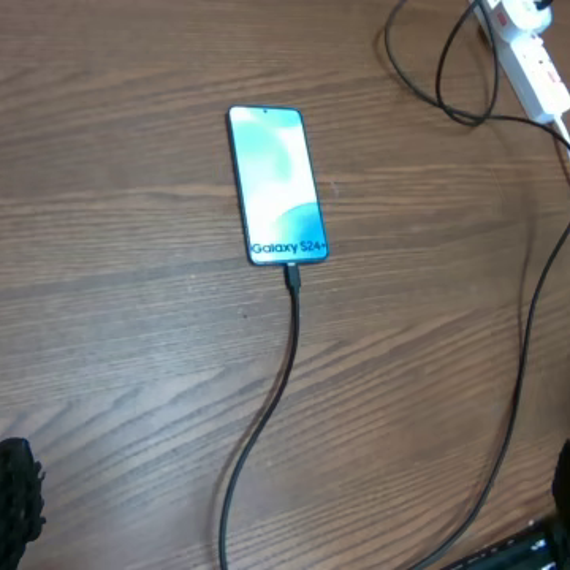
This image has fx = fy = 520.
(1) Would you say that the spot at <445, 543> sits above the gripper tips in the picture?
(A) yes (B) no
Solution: (B) no
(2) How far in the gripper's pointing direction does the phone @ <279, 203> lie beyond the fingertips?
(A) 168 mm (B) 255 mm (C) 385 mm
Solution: (C) 385 mm
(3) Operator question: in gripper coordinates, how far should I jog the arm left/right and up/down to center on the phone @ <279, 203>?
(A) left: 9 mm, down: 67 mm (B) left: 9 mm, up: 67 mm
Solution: (A) left: 9 mm, down: 67 mm
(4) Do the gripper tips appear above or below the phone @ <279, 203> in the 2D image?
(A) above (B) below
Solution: (B) below
